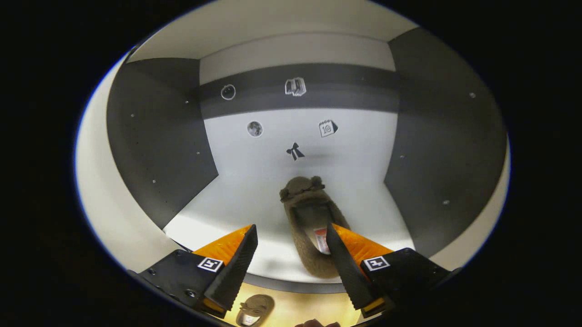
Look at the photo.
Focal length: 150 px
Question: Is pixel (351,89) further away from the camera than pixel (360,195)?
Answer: No.

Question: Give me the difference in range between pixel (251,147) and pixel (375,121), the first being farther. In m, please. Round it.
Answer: It's 0.09 m deeper.

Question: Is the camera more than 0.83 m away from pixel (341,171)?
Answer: No.

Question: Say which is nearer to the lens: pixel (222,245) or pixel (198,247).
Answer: Pixel (222,245), I think.

